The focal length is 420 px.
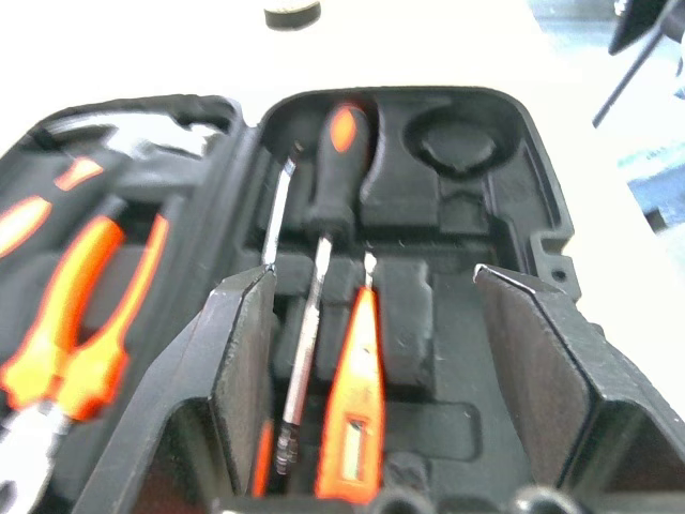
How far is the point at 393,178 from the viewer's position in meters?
0.194

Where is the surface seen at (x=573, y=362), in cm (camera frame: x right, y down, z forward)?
(3.5, 1.6, 6.3)

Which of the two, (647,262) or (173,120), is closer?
(647,262)

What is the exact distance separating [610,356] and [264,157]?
0.587 feet

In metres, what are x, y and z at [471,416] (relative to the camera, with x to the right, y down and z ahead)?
(0.044, 0.054, 0.144)

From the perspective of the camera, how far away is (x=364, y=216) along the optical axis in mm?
186

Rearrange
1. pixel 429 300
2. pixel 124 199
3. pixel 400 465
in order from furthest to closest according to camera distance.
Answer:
pixel 124 199 > pixel 429 300 > pixel 400 465

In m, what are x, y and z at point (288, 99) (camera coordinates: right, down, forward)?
(-0.030, -0.087, 0.227)

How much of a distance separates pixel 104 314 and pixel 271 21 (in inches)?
10.98

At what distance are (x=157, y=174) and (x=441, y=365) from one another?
0.161 meters

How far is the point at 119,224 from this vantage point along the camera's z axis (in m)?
0.201

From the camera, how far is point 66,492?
0.127 m

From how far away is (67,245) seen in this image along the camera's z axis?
0.619 ft

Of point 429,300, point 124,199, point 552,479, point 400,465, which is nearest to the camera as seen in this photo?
point 552,479

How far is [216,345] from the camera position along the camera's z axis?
0.066 meters

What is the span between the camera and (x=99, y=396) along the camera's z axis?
0.468 feet

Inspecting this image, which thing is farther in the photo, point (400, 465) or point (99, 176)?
point (99, 176)

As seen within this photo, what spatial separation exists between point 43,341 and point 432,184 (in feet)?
0.554

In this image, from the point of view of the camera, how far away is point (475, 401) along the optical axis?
147 millimetres

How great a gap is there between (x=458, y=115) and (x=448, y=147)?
23mm

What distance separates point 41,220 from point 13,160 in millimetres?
60

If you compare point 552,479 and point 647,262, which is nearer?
point 552,479

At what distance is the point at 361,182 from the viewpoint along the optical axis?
0.197 metres
